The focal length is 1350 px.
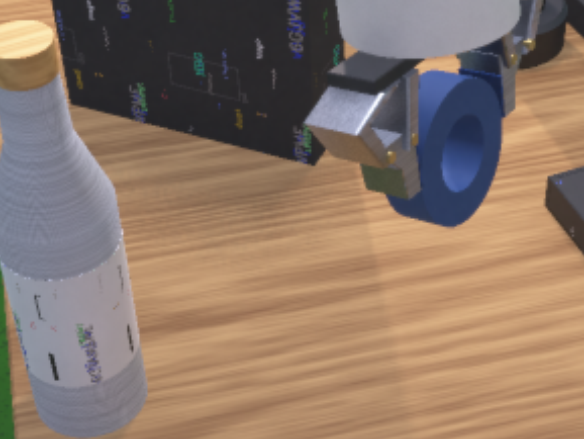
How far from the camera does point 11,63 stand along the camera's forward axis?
0.59 m

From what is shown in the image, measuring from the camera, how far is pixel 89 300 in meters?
0.67

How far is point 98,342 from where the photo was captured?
68.5 cm

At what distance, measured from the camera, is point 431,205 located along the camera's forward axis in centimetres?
53.1
